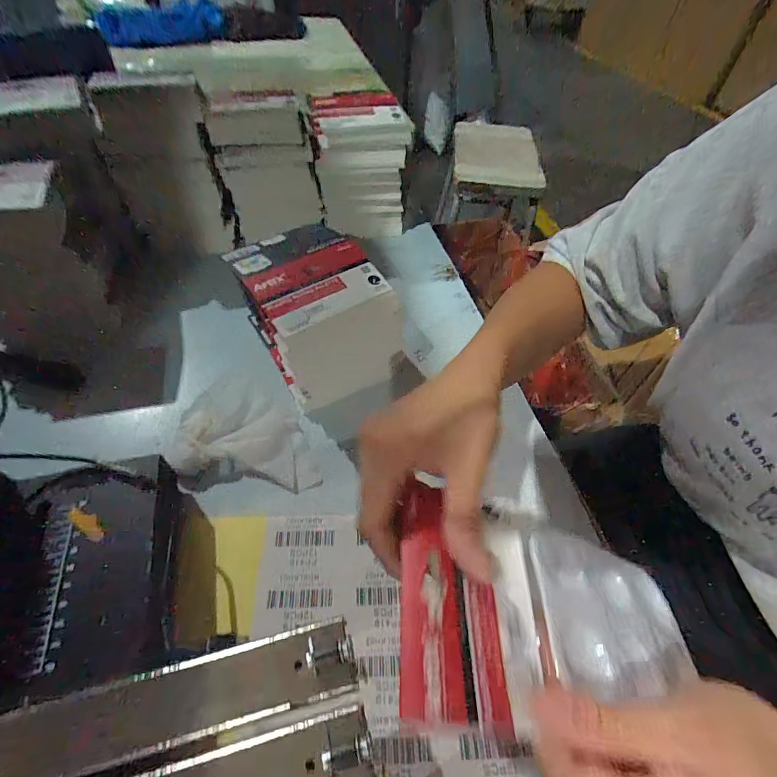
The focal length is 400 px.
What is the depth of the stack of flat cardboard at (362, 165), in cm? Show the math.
Opposite edges: (364, 92), (364, 237)
Real span ≈ 18.7 cm
Apparent span = 237 − 92 = 145 px
Distance from the camera = focal length × real span ÷ apparent span = 400 × 18.7 ÷ 145 = 51.6 cm
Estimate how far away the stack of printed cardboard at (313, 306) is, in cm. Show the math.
Opposite edges: (288, 231), (365, 389)
Real span ≈ 16.2 cm
Apparent span = √((365 − 288)² + (389 − 231)²) = 176 px
Distance from the camera = focal length × real span ÷ apparent span = 400 × 16.2 ÷ 176 = 36.8 cm
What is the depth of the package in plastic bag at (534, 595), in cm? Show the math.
Opposite edges: (399, 671), (697, 671)
Real span ≈ 15.4 cm
Apparent span = 697 − 399 = 298 px
Distance from the camera = focal length × real span ÷ apparent span = 400 × 15.4 ÷ 298 = 20.7 cm
